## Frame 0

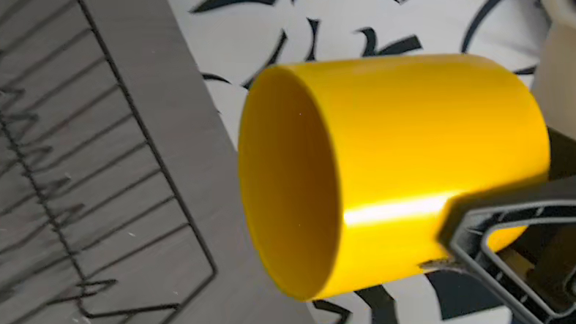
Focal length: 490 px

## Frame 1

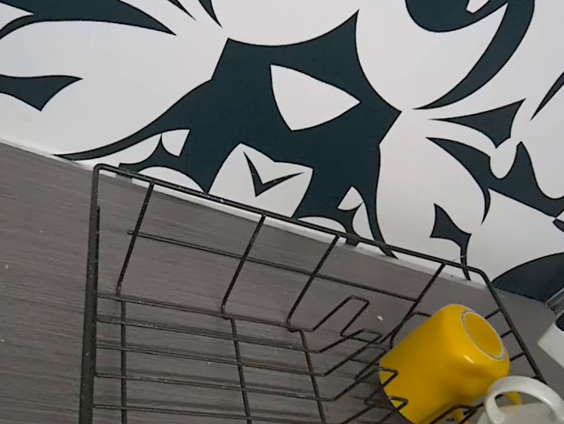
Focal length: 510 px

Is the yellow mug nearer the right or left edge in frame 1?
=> right
